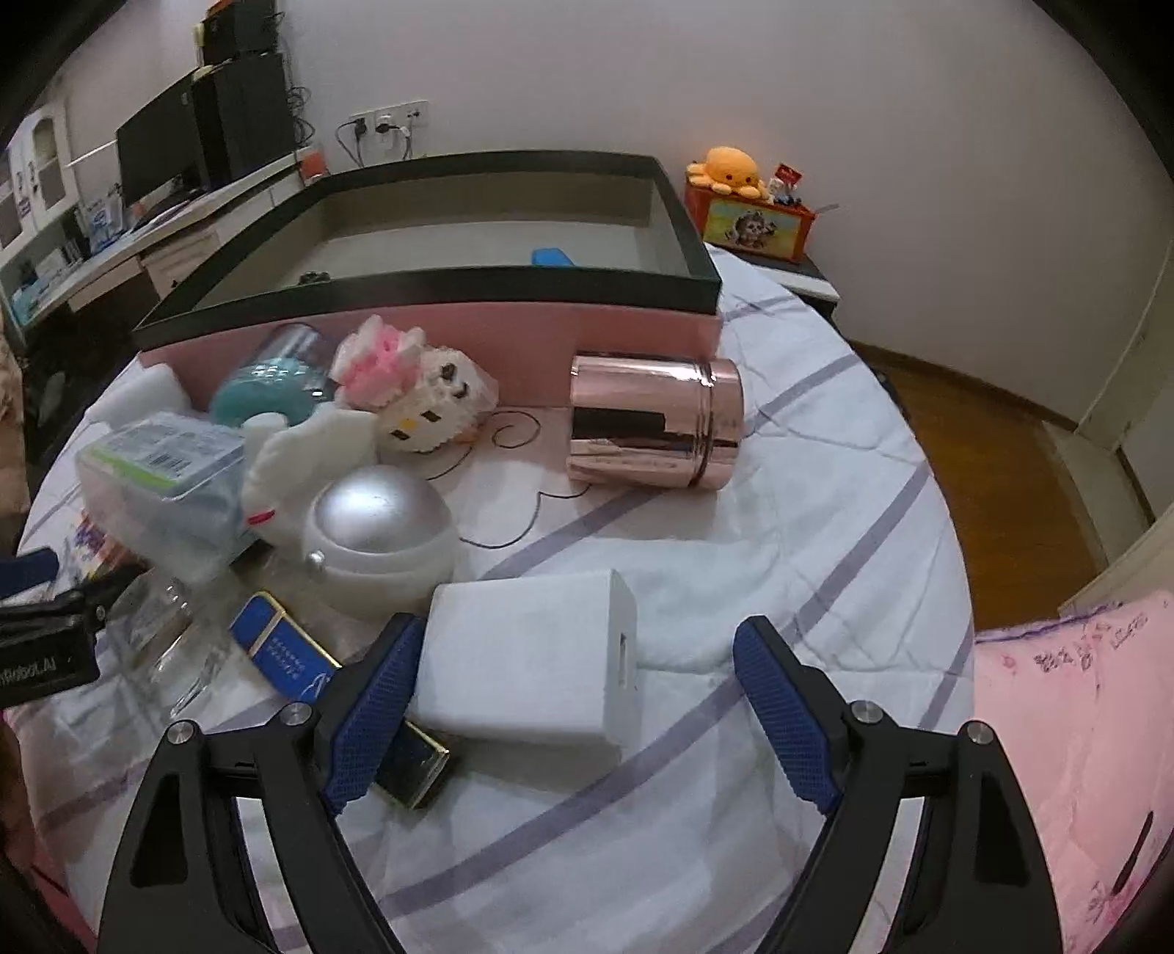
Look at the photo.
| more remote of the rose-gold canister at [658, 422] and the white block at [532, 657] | The rose-gold canister |
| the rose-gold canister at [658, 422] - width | 5.0 cm |
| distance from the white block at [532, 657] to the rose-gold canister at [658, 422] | 7.3 cm |
